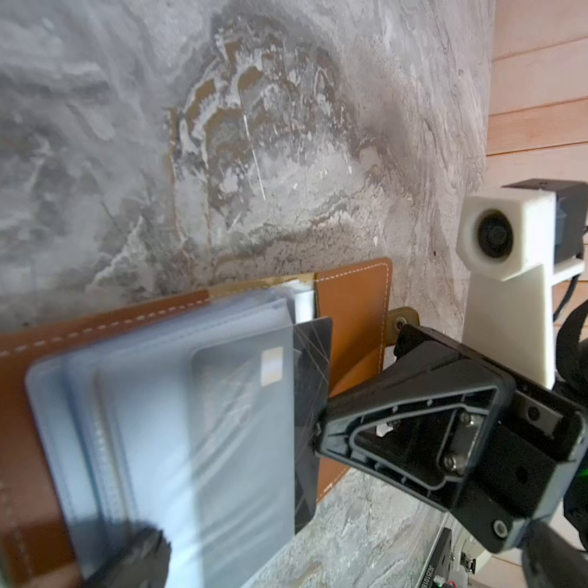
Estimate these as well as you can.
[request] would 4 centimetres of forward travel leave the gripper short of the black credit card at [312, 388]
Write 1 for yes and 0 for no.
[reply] 1
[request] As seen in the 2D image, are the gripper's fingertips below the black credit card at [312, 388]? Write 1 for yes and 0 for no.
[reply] 1
